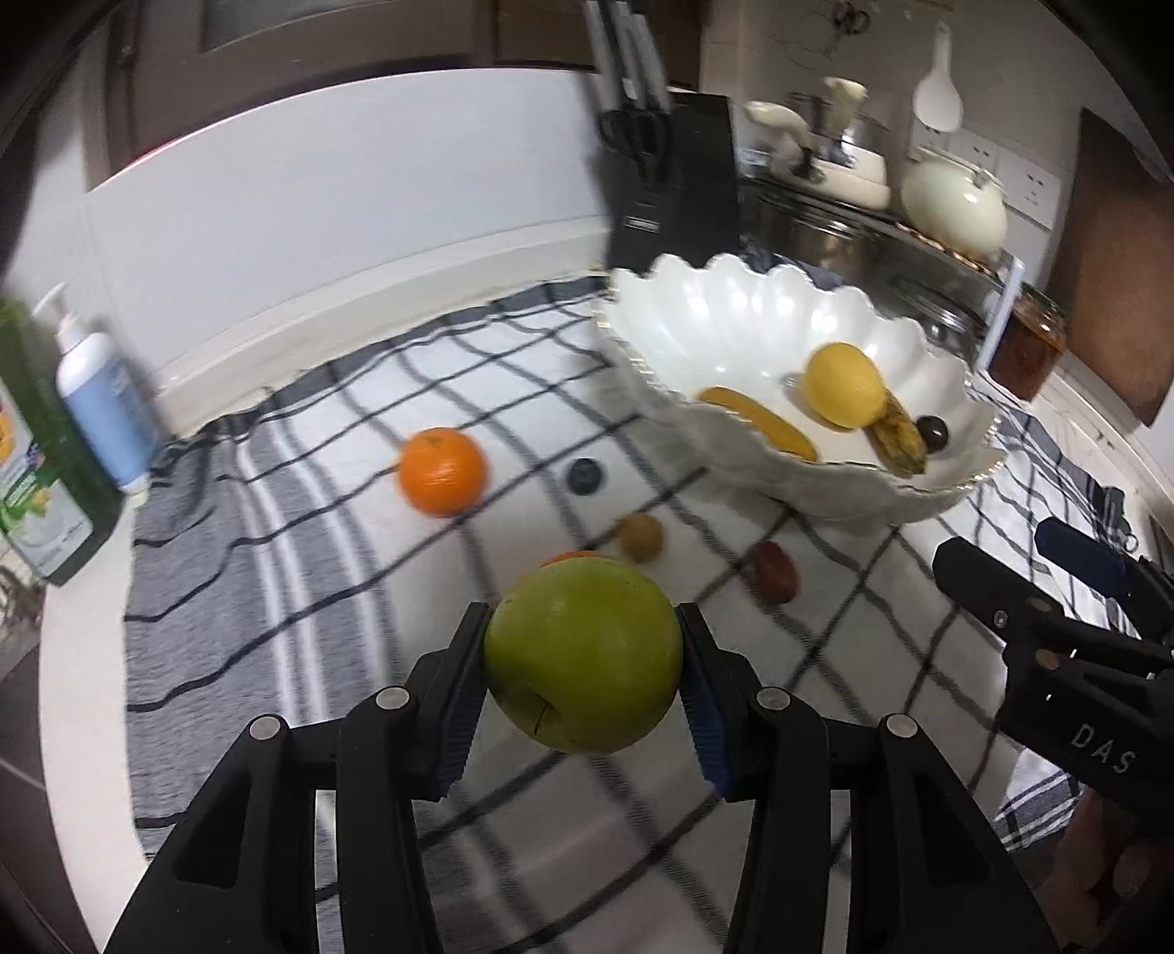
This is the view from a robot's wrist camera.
Give the position of the blueberry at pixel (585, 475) in the camera frame (x right, y down, z forward), in cm. (0.2, -1.2, 23.7)
In the camera's frame, with x right, y down, z forward, what is the (x, y, z) position of the green apple in cm? (0.1, 2.9, 8.9)
